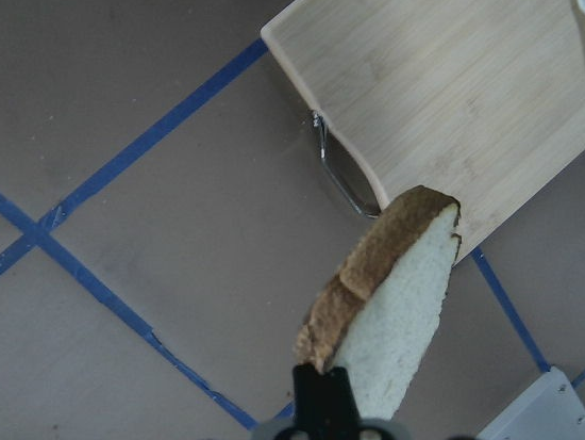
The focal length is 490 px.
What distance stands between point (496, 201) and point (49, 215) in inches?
12.84

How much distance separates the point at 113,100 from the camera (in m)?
0.292

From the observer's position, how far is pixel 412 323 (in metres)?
0.192

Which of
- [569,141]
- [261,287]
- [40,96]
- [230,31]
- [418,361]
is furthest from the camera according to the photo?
[569,141]

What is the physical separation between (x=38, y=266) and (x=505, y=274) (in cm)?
37.6

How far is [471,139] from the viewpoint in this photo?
0.365 meters

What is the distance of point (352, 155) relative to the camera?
1.133 ft

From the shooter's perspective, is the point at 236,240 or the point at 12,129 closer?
the point at 12,129

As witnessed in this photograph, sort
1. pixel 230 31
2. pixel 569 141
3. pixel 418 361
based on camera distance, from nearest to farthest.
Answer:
pixel 418 361 → pixel 230 31 → pixel 569 141

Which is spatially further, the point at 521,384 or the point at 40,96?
the point at 521,384

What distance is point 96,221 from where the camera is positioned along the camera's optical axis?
30.9 cm

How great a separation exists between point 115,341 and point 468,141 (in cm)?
29.1

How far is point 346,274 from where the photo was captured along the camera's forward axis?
0.165m

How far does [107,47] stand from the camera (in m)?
0.282

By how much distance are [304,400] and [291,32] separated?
234 mm

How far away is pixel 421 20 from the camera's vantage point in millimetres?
324

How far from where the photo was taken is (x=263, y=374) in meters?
0.387

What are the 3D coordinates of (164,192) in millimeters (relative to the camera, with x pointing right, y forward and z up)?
(-83, 318, 18)

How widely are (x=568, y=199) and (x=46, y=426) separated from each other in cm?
45.9

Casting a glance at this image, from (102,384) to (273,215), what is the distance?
168mm

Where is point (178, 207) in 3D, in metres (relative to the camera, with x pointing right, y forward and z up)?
(-0.076, 0.324, 0.008)

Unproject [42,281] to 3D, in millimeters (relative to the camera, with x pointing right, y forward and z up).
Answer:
(-158, 309, -39)

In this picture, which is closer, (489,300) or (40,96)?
(40,96)
